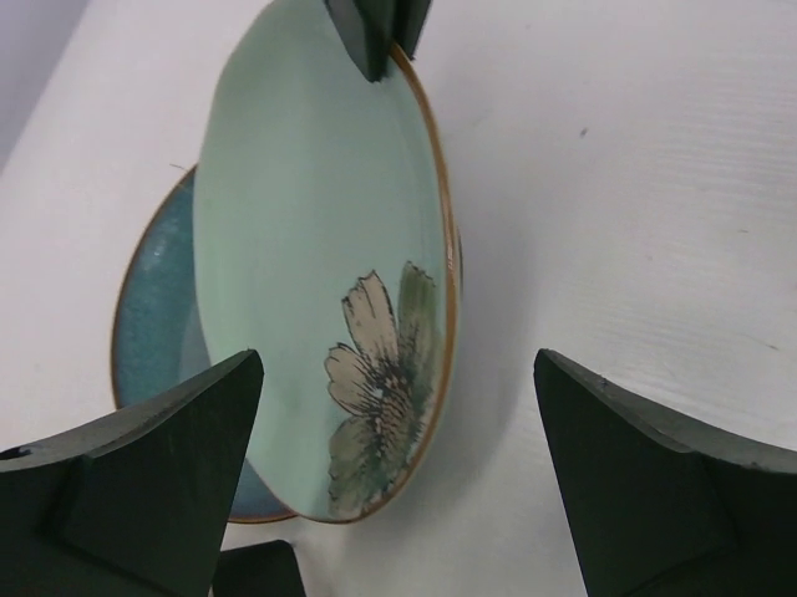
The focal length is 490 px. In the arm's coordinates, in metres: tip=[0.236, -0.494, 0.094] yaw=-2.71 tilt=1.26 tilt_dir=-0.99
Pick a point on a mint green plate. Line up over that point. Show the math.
Mint green plate: pixel (328, 249)
Spot straight below the gripper: (395, 362)
Error right in the picture ≈ -0.027 m
Error up in the picture ≈ 0.044 m
Picture right, in the arm's axes = (cos(yaw), sin(yaw)) = (cos(-2.71), sin(-2.71)) = (-0.908, -0.418)
Picture up, in the arm's axes = (-sin(yaw), cos(yaw)) = (0.418, -0.908)
Move = error right × picture right + error up × picture up = -0.027 × (-0.908, -0.418) + 0.044 × (0.418, -0.908) = (0.043, -0.029) m
New position = tip + move = (0.236, -0.494) + (0.043, -0.029) = (0.279, -0.523) m
Distance to move = √(0.043² + (-0.029)²) = 0.052 m
Lined up already (within 0.02 m)? 0.052 ≥ 0.02, so no
